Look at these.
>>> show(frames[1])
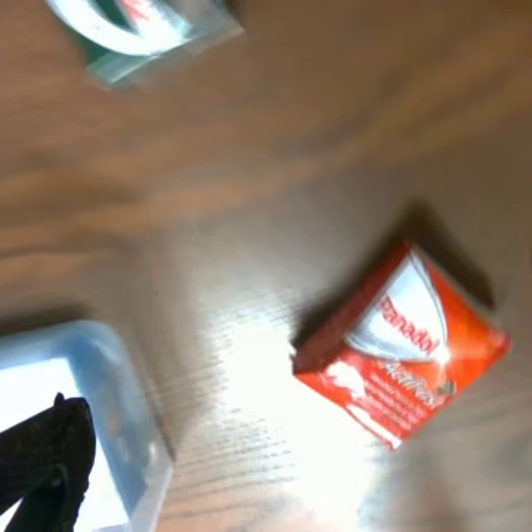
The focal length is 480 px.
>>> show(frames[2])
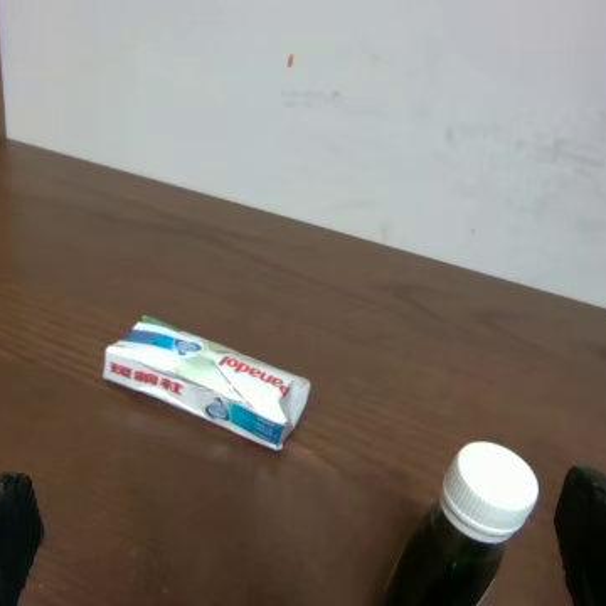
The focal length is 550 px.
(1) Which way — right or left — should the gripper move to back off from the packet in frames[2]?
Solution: right
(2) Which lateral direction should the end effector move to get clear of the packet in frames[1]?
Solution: left
